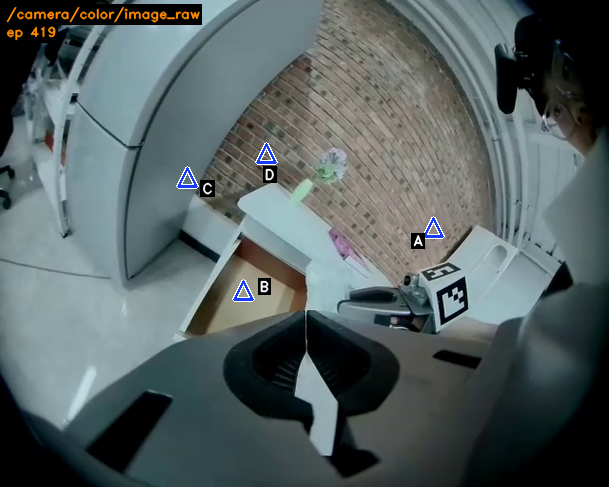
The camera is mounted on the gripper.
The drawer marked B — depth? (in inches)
17.8
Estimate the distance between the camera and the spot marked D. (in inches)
30.5
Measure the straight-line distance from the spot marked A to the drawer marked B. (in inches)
64.6
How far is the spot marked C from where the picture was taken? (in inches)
23.2
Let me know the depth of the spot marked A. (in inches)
44.5
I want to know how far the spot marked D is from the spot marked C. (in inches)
18.5
